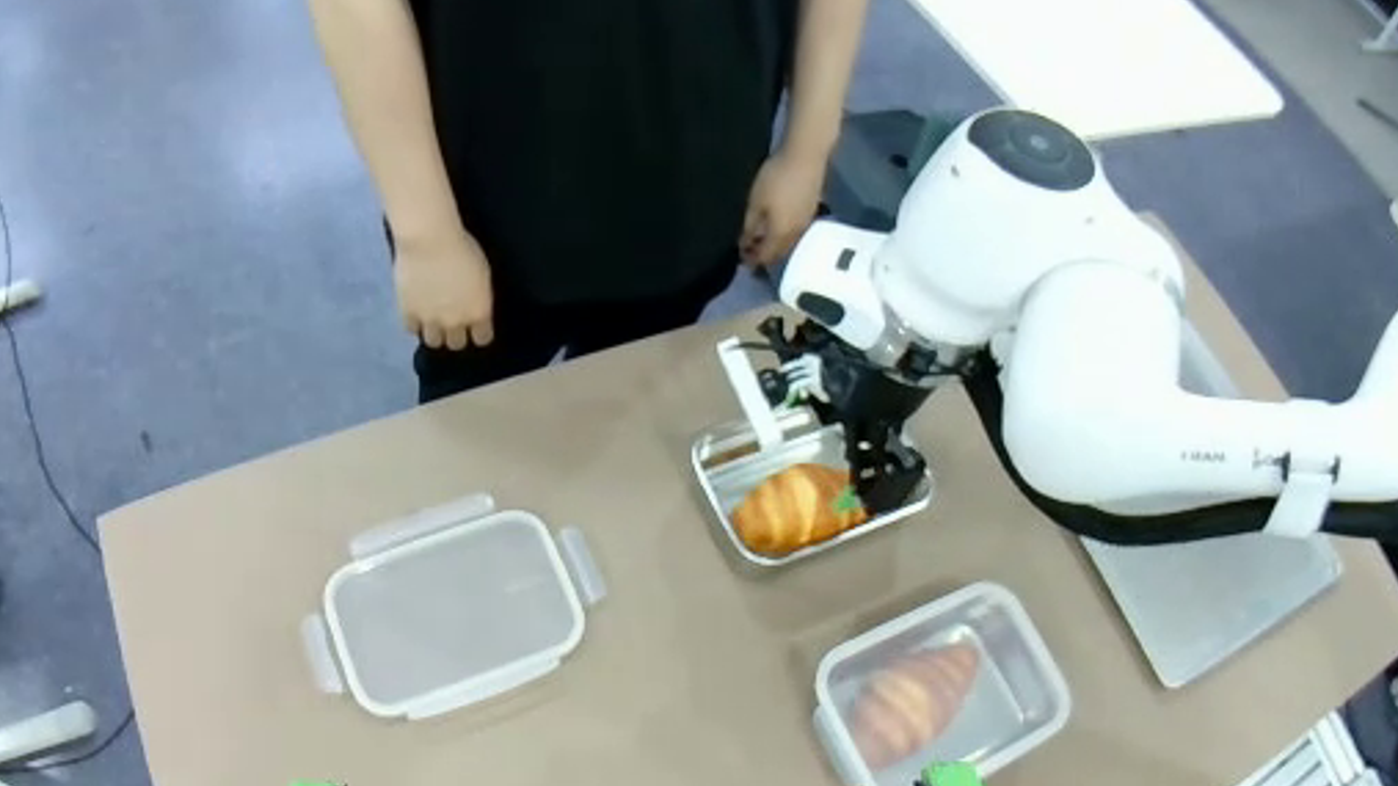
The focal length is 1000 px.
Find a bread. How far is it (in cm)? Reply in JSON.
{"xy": [803, 506], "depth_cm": 78.5}
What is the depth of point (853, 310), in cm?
58.3
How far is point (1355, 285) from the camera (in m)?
2.45
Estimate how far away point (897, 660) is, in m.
0.78
